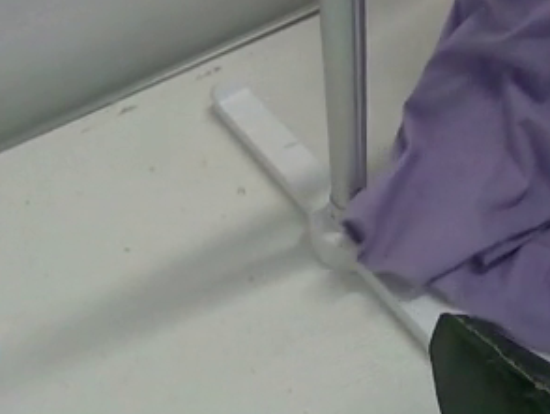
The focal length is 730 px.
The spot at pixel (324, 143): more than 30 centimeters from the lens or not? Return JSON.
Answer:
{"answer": true}
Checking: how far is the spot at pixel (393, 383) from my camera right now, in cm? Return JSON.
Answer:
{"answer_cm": 44.3}
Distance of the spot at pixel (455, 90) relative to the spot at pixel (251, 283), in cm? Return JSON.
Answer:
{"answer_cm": 19.6}
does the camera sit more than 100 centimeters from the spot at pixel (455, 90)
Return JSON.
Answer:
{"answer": false}
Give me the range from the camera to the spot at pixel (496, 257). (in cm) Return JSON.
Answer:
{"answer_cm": 47.3}
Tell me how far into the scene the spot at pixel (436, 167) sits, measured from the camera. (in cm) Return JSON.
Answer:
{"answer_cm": 50.8}
